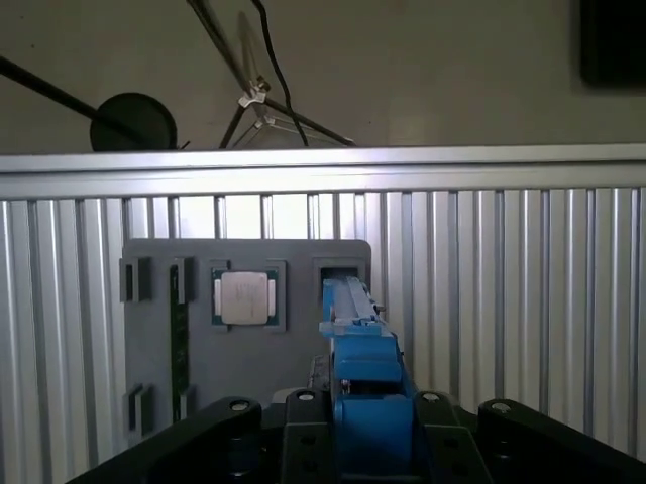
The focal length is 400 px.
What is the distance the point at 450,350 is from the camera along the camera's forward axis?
0.34 metres

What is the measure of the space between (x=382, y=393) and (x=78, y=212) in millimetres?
323

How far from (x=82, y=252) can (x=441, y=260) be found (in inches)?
12.05

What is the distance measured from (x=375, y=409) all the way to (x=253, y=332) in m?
0.23

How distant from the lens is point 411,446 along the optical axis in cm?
11.0

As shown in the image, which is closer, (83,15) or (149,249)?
(149,249)

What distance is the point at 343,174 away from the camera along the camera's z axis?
13.39 inches

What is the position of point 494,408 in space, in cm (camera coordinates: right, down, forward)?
(4.8, 4.5, 11.1)

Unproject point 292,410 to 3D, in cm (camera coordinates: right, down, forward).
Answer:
(-0.8, 4.3, 10.6)

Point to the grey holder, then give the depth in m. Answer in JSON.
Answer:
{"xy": [292, 352], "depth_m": 0.326}

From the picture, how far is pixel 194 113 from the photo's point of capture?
1115 millimetres

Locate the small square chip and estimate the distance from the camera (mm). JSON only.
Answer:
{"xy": [245, 299], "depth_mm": 319}

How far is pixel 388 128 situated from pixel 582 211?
84.0 cm

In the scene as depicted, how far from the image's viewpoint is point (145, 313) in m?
0.32

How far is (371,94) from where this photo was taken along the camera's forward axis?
3.702ft

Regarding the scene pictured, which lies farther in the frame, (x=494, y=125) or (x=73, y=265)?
(x=494, y=125)

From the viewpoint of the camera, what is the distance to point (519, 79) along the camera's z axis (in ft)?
3.74

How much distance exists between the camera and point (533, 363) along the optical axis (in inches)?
13.47

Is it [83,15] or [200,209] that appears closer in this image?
[200,209]

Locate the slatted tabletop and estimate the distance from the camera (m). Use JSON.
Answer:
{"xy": [504, 304], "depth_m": 0.343}
